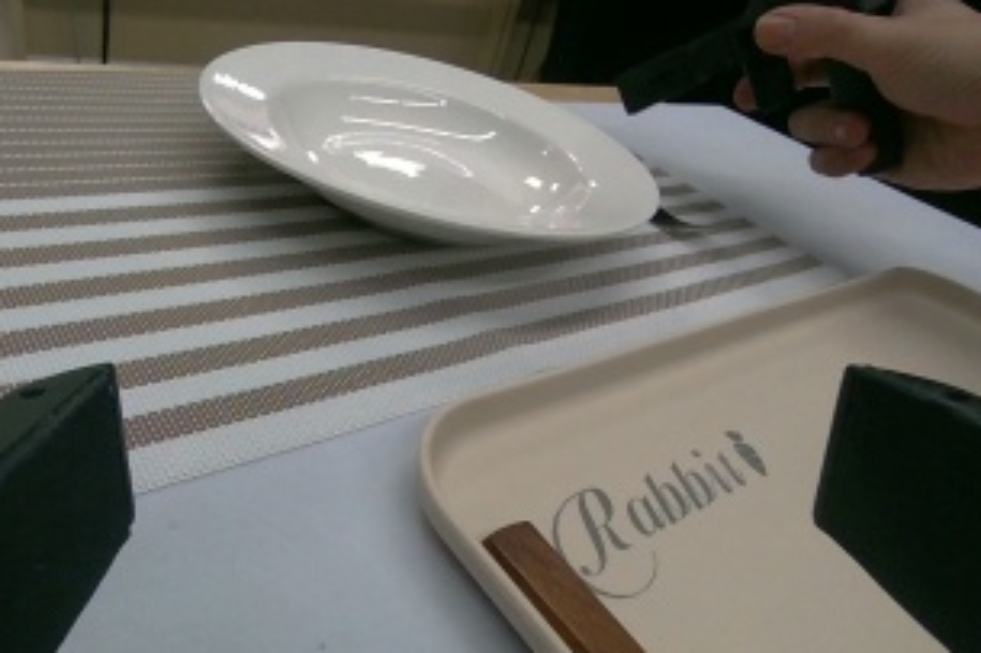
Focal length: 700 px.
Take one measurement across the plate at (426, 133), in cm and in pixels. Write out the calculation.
Actual size ≈ 20.2 cm
Edge pixels: (199, 83), (654, 213)
Apparent size = sqrt((654 - 199)^2 + (213 - 83)^2) = 473 px
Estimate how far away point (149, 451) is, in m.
0.178
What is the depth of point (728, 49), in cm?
35.7
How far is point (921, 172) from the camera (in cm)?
34.0
